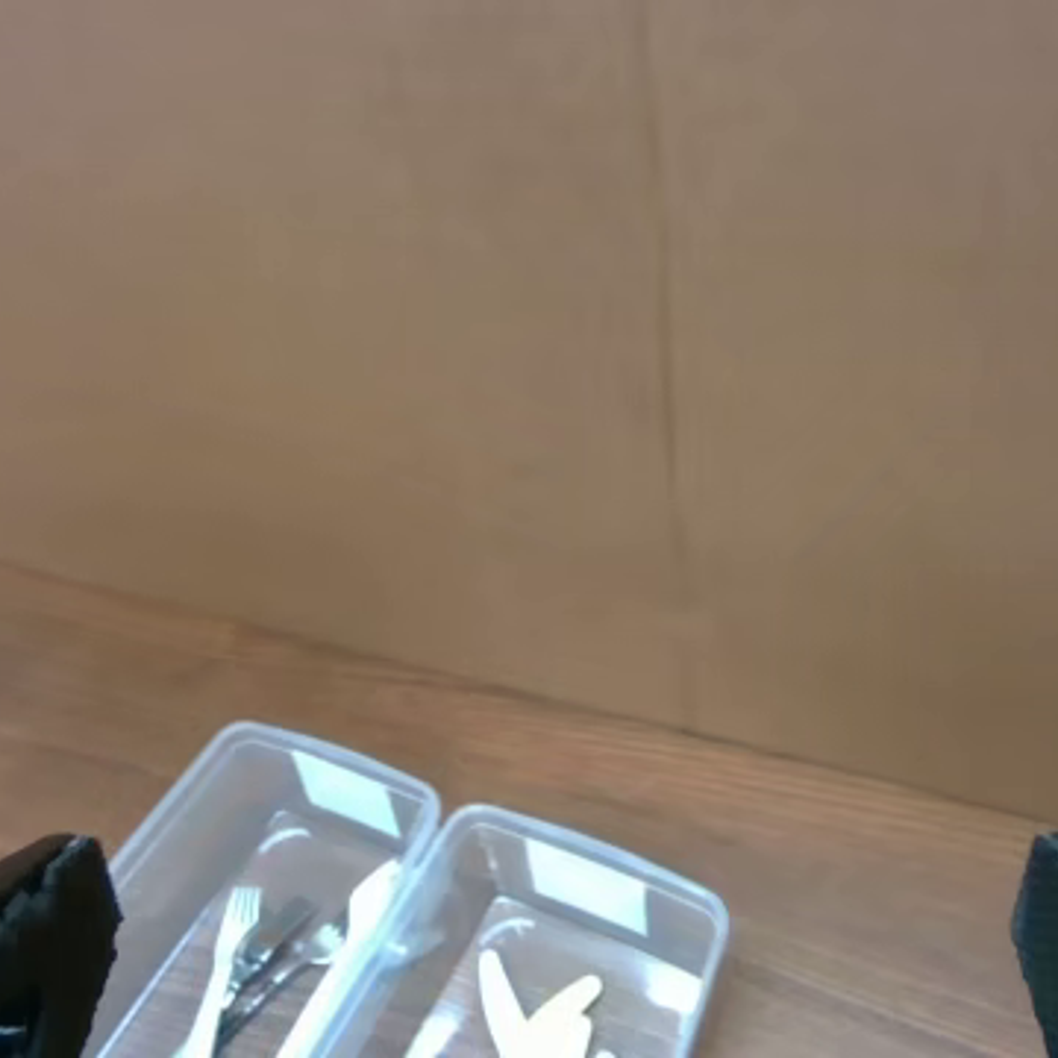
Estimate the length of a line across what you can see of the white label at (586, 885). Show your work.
Physical size ≈ 7.9 cm
Endpoints: (530, 863), (645, 909)
Size in the image = sqrt((645 - 530)^2 + (909 - 863)^2) = 124 px
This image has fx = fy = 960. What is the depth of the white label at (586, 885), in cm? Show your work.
Depth = focal length * physical size / size in the image = 960 * 7.9 / 124 = 61.2 cm
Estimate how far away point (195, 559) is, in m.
0.86
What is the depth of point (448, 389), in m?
0.59
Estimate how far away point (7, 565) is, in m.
1.02
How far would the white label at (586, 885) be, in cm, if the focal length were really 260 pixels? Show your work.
Depth = focal length * physical size / size in the image = 260 * 7.9 / 124 = 16.6 cm
